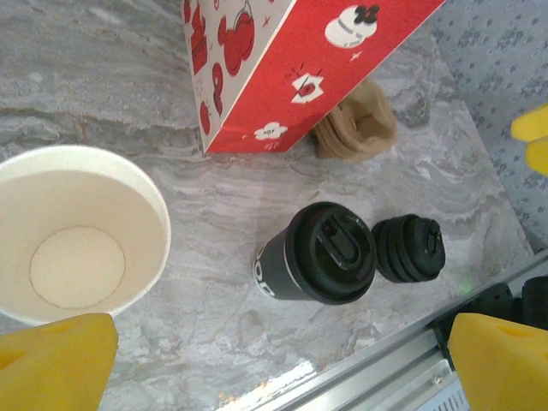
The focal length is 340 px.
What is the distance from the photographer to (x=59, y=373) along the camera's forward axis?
0.234 feet

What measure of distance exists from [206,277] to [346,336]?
18.1 centimetres

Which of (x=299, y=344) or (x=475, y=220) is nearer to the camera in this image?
(x=299, y=344)

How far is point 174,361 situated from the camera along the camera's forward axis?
302 millimetres

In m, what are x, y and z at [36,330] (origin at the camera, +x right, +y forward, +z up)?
(-0.057, 0.078, -0.029)

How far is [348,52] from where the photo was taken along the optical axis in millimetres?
271

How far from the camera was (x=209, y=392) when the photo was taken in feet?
1.008

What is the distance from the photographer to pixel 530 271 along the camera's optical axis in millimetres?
619

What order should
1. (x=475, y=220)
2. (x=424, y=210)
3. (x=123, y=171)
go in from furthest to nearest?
1. (x=475, y=220)
2. (x=424, y=210)
3. (x=123, y=171)

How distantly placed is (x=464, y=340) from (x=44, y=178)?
20.0cm

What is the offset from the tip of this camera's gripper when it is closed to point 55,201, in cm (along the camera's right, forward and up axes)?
(-13.6, 10.9, 3.8)

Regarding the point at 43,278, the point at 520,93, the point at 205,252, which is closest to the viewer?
the point at 43,278

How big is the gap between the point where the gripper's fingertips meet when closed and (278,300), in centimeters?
28.4

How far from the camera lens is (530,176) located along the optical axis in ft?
2.276

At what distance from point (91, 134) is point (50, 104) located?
0.149 feet

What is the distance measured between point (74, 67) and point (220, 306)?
29.0cm

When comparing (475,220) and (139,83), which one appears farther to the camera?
(475,220)

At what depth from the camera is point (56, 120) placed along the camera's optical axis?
0.320m

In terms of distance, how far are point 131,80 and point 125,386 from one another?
307mm

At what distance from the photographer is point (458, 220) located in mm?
566

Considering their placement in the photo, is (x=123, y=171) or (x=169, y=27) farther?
(x=169, y=27)

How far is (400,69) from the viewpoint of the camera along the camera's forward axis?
2.069ft

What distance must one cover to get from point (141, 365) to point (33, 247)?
135mm

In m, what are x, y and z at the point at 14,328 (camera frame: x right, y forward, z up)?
(-0.205, 0.259, -0.095)

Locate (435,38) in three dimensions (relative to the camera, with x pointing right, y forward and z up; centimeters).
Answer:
(38.4, 81.1, 40.8)

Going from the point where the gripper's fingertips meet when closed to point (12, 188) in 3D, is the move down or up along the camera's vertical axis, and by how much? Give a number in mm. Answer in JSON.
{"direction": "up", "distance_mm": 43}

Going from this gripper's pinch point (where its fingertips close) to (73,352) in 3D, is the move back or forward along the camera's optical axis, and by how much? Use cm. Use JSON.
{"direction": "back", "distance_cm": 1.7}
